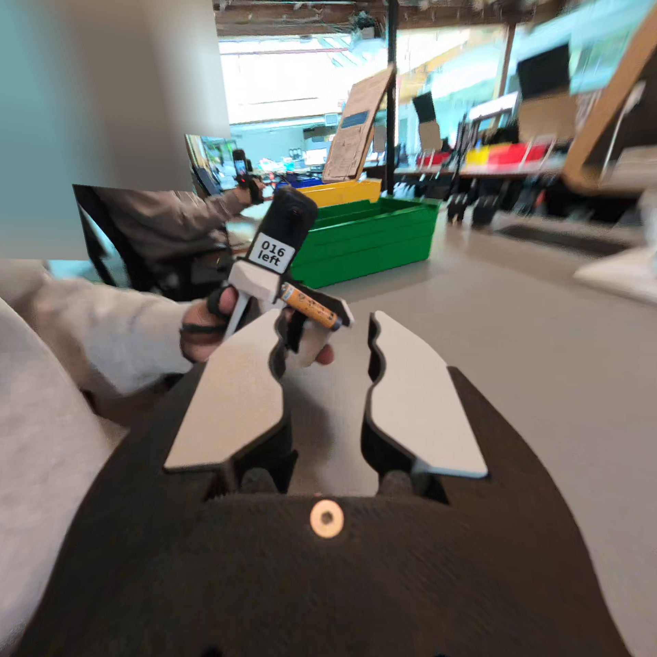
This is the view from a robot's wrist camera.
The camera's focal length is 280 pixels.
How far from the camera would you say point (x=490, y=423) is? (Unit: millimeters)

75 mm

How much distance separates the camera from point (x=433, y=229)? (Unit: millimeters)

515 mm

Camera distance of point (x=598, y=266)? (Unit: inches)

16.5 in

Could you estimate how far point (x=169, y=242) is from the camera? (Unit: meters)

0.987 m

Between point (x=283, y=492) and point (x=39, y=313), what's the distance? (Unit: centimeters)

30.5 cm

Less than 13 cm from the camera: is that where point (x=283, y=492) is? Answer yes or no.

no

